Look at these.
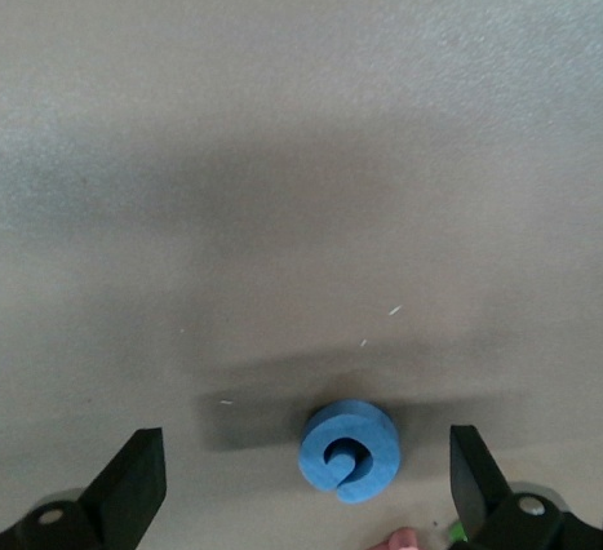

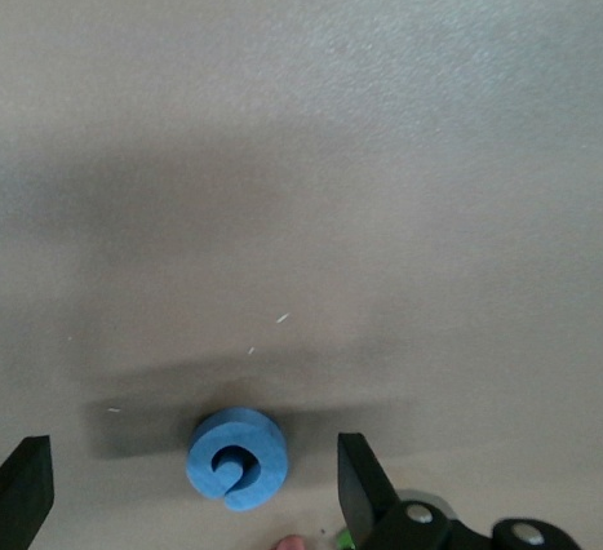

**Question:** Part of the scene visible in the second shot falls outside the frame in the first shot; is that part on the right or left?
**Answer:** right

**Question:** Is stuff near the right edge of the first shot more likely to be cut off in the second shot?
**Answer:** no

